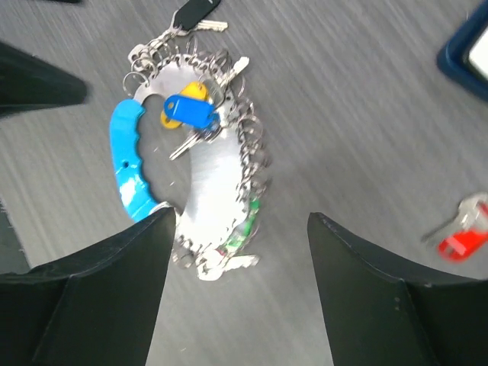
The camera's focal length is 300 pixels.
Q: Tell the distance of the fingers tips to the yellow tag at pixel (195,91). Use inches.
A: 6 inches
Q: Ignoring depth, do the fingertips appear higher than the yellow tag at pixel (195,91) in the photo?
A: no
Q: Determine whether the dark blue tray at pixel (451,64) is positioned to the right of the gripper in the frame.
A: yes
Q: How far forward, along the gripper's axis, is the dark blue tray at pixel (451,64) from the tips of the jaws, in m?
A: 0.11 metres
